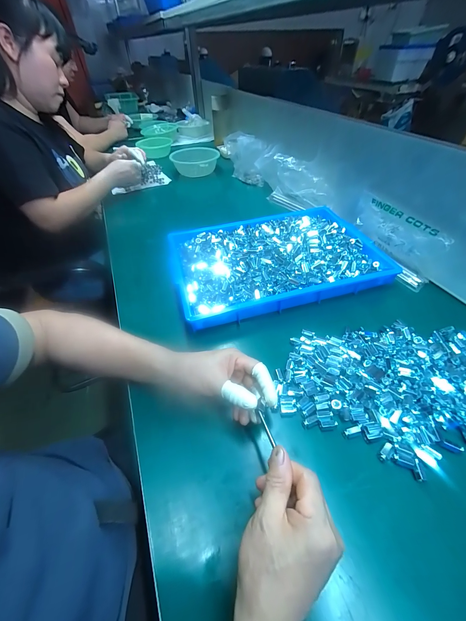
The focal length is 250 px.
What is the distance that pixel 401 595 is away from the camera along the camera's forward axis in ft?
0.77

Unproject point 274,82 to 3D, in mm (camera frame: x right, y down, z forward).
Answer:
(156, -869, 954)

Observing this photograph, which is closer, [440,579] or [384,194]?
[440,579]

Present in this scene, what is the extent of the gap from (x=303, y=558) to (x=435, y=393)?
0.27 m

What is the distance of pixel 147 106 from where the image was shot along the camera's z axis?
1943 mm

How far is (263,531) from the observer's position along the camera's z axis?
21.1 cm

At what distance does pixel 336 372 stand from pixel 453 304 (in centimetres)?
29.5

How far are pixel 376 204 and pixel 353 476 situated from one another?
1.704ft

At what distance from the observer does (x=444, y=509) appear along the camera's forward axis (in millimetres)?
279

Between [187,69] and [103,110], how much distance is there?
2.638 feet

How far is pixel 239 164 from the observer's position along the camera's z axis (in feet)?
3.22

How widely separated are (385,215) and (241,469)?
547mm

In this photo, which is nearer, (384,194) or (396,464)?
(396,464)

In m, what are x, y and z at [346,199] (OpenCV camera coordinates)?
(0.295, -0.288, 0.650)

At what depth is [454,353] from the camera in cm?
39.0

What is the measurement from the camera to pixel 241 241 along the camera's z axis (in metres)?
0.53

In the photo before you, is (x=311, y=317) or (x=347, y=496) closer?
(x=347, y=496)

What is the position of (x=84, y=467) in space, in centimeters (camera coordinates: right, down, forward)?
(-22.1, 23.3, 37.3)

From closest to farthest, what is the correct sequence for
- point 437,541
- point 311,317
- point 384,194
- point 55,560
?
1. point 55,560
2. point 437,541
3. point 311,317
4. point 384,194

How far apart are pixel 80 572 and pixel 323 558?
0.776 ft

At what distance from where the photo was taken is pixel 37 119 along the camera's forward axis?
74.4 centimetres

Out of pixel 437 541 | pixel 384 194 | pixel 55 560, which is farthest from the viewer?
pixel 384 194

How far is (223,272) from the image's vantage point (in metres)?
0.47
